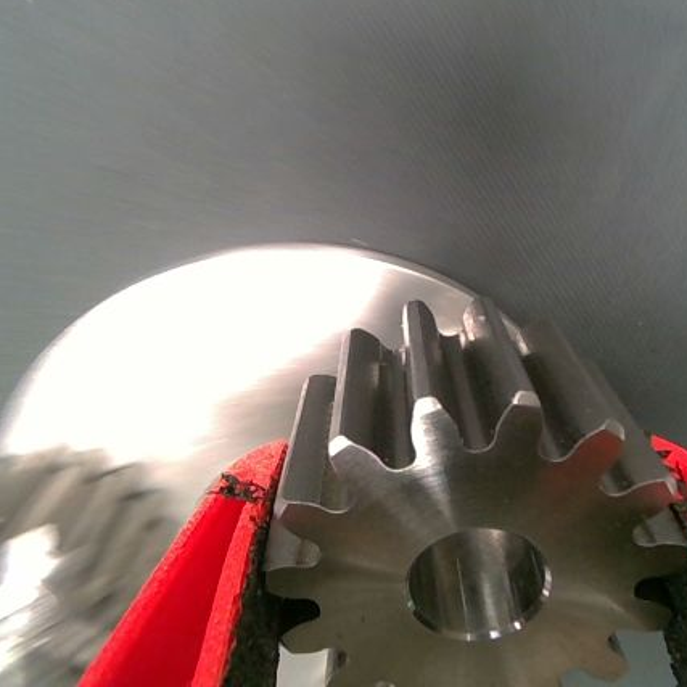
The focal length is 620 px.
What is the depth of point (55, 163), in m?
0.117
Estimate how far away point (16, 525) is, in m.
0.112
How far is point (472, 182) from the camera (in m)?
0.125
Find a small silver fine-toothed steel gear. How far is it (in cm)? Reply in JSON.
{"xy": [472, 525], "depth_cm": 7.0}
